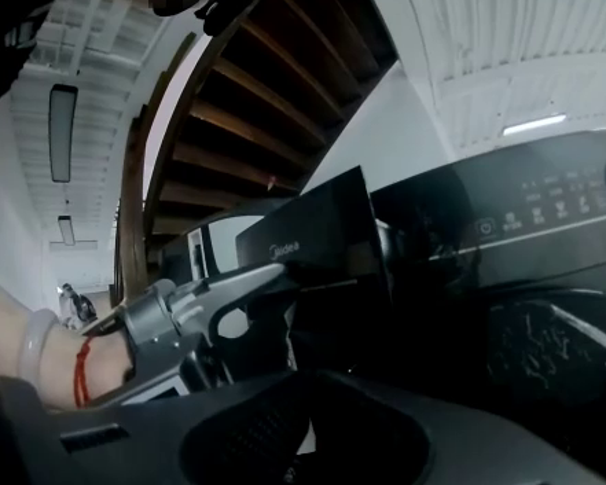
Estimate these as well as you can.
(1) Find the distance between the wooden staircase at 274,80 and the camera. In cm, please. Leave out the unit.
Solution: 130.2
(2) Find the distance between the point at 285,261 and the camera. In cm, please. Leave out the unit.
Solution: 22.3
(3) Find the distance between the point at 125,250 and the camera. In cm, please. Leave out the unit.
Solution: 117.2
